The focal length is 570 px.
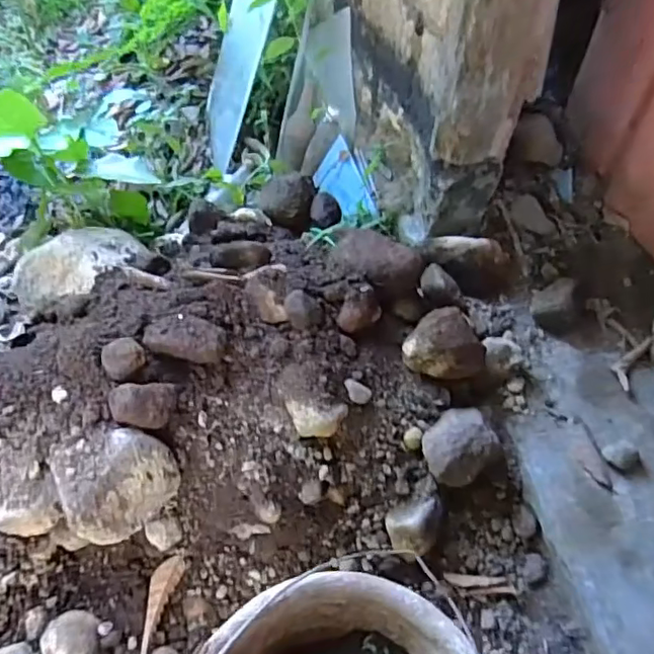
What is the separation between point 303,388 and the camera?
2.307 feet

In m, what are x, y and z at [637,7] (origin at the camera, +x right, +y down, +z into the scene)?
(0.467, -0.481, 0.855)

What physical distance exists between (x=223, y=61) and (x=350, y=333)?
1.00 m

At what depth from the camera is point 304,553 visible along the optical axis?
2.370ft

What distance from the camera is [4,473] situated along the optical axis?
66.6 centimetres

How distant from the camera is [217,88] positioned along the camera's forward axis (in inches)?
58.03

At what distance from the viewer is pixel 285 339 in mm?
730

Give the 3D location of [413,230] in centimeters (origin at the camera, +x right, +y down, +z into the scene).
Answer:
(16.1, -18.0, 105.5)

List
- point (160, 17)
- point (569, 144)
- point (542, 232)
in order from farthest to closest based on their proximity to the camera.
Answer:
point (160, 17), point (569, 144), point (542, 232)

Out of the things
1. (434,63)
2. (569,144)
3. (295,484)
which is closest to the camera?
(295,484)

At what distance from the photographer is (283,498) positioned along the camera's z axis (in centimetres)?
70.1

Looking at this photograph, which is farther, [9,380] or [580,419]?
[580,419]

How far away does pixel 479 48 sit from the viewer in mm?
744

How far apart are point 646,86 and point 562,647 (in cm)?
80.6

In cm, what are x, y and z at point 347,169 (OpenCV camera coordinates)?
(4.4, -33.7, 121.5)

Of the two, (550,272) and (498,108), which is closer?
(498,108)

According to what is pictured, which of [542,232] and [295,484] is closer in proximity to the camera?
[295,484]

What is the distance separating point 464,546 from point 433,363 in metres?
0.25

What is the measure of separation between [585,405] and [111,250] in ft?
2.57

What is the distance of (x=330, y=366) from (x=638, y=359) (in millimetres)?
483

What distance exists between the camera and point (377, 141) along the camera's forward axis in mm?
1230

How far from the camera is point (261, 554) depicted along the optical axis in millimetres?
717

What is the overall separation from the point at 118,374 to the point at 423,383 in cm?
39.6
